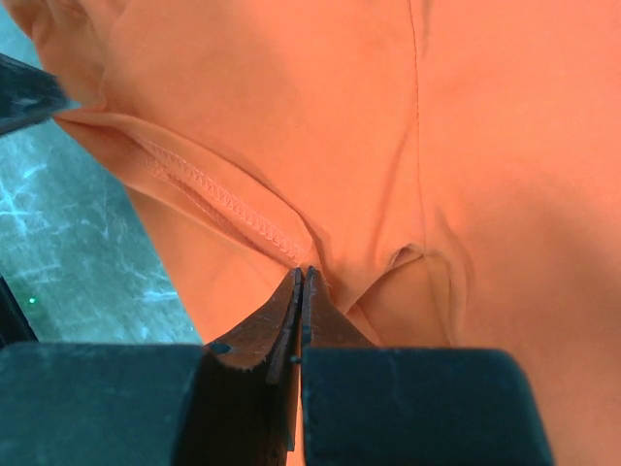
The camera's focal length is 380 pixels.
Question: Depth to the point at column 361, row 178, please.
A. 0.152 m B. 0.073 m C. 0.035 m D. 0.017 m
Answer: A.

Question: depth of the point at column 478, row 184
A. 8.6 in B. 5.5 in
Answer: B.

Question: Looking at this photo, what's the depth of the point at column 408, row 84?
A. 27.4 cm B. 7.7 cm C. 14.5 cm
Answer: C.

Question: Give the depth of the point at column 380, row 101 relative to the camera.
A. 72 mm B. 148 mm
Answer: B.

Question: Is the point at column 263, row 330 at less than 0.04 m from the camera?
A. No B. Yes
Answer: A.

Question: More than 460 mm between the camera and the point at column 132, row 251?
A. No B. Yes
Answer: A.

